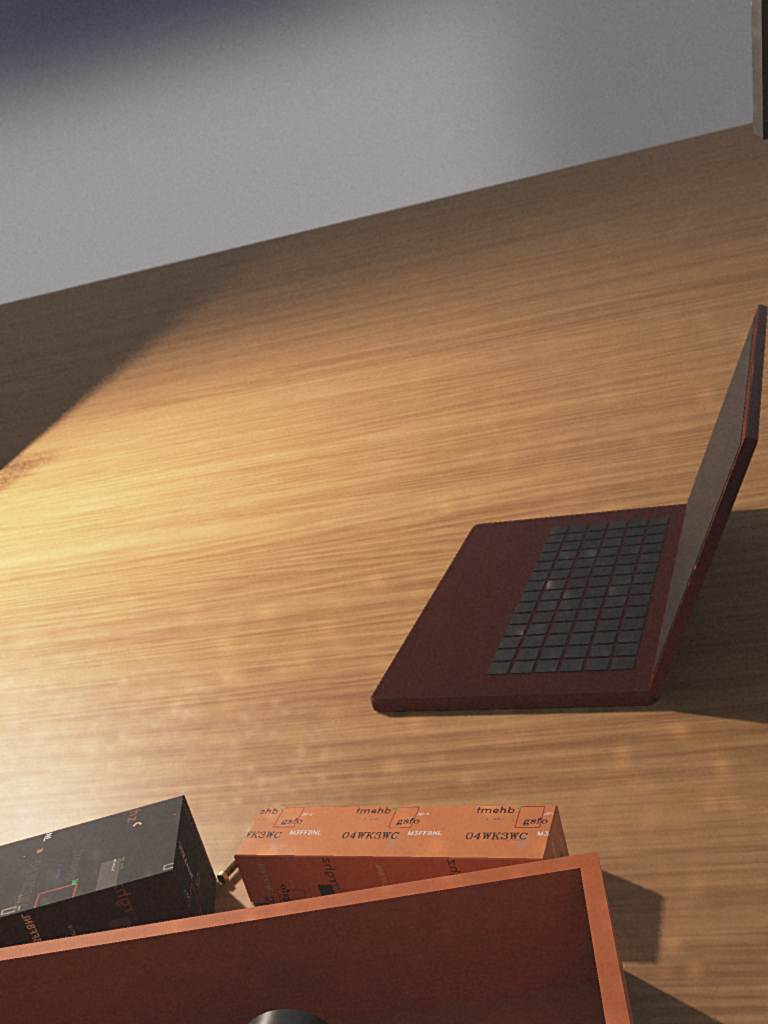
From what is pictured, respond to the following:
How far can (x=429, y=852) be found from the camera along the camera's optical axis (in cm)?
59.7

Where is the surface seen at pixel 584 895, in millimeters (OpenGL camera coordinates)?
(96, -184, -508)

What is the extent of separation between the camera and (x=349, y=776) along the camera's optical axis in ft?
2.467

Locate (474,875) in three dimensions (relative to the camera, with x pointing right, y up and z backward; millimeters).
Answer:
(44, -177, -515)

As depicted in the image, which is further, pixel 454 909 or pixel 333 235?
pixel 333 235

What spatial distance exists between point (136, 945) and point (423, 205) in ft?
14.152

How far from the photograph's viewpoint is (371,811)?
64.6 cm

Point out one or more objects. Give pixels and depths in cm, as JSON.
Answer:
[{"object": "laptop", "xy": [578, 590], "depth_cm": 89.7}]

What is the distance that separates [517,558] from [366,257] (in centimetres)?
257.9

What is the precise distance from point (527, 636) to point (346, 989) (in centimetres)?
36.5

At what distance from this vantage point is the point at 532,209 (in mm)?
3481

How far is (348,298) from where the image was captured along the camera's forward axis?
107.62 inches

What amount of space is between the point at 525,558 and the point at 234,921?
52.6 centimetres

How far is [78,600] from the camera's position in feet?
3.969

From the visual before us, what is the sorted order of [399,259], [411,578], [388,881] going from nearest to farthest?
[388,881], [411,578], [399,259]

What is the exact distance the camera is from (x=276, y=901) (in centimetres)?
64.5

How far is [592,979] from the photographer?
0.527 metres

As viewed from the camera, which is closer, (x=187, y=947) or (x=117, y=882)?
(x=187, y=947)
